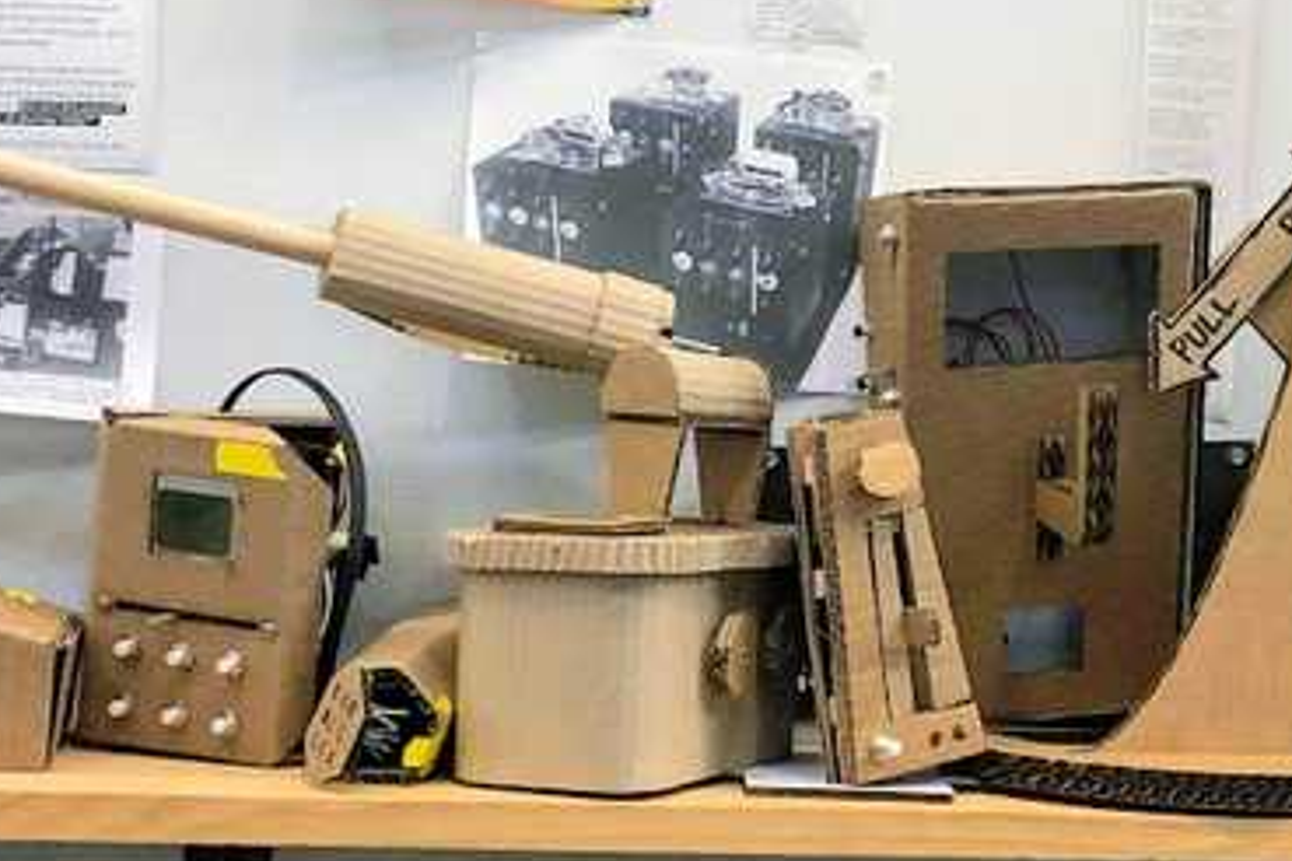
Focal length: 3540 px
Input: What's the z-distance of the black and white photograph at (688, 183) from the camera?
Output: Roughly 2.03 meters.
Input: What's the distance from my viewpoint to the point at (330, 8)?
Output: I'd say 2.01 meters.
Input: From this vantage point, how far off is the point at (120, 274)?
Output: Approximately 1.98 meters.
Input: How far from the black and white photograph at (688, 183) is the point at (954, 411)?
Output: About 0.22 meters, straight-line.
Input: what depth is the point at (180, 99) at
Output: It's about 2.00 meters away.
Input: what is distance between the point at (180, 99) and the point at (330, 8)
Output: Approximately 0.10 meters.
Input: Determine whether the point at (954, 411) is positioned at a distance of less than 4.7 meters from the camera.
Output: yes
